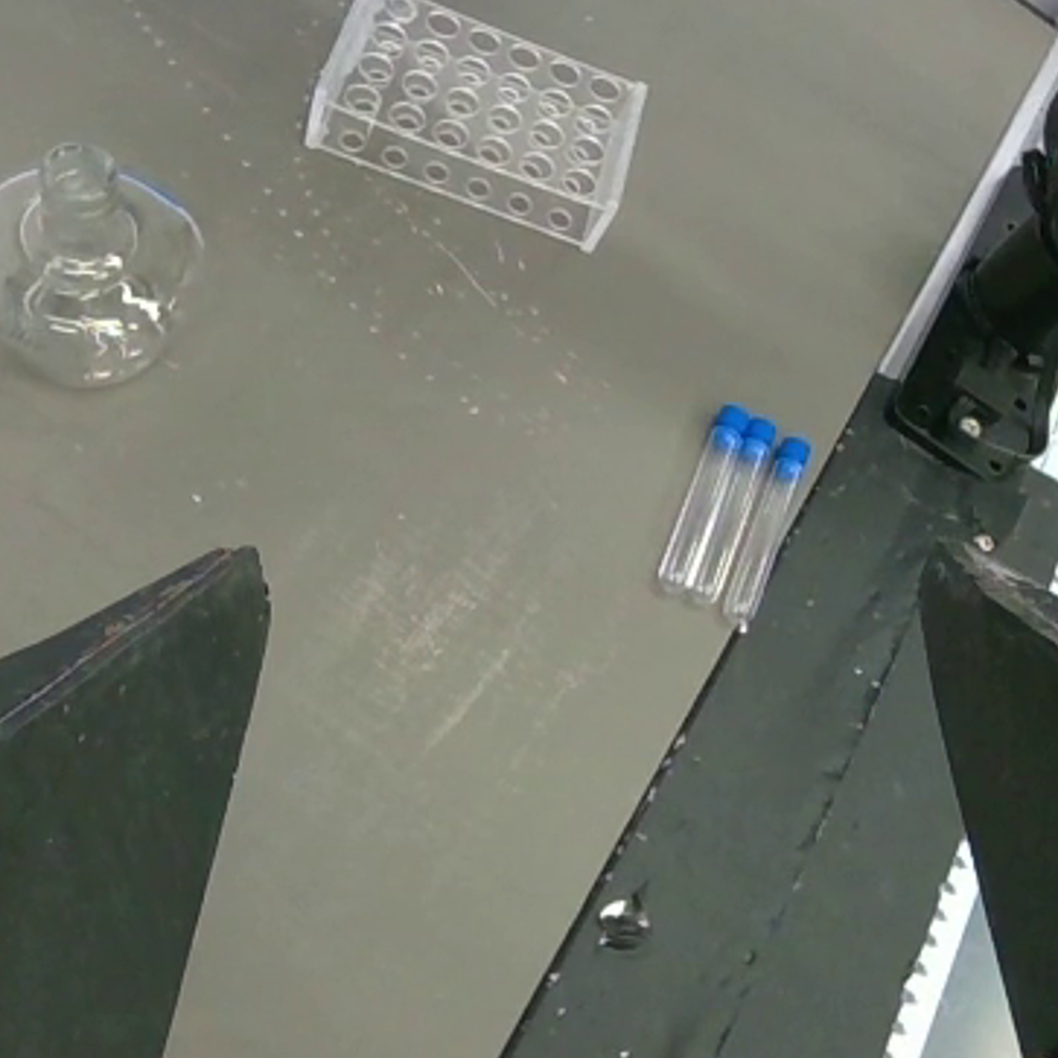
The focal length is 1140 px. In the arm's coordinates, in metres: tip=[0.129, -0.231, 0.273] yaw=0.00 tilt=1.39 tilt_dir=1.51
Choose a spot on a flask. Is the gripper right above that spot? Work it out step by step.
Flask: at (77, 266)
Where the gripper would land: (348, 858)
Offset right in the image ~ -0.110 m
Offset up in the image ~ 0.164 m
Image right, in the arm's axes = (cos(yaw), sin(yaw)) = (cos(0.00), sin(0.00)) = (1.000, 0.000)
Image up, in the arm's axes = (-sin(yaw), cos(yaw)) = (0.000, 1.000)
Move = offset right * image right + offset up * image up = -0.110 * (1.000, 0.000) + 0.164 * (0.000, 1.000) = (-0.110, 0.164) m
Goal = tip + move = (0.129, -0.231) + (-0.110, 0.164) = (0.019, -0.067) m
Length of the move = sqrt((-0.110)**2 + 0.164**2) = 0.197 m
Lined up (within 0.02 m)? 0.197 >= 0.02, so no
